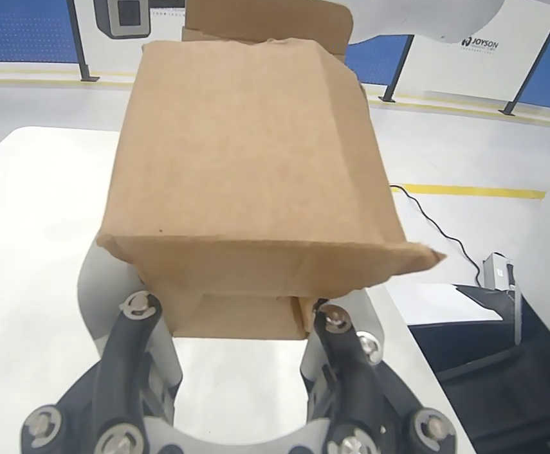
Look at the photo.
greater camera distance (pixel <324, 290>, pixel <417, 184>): pixel <417, 184>
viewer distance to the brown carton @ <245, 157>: 0.08 m
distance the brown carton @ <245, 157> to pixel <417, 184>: 2.11 m
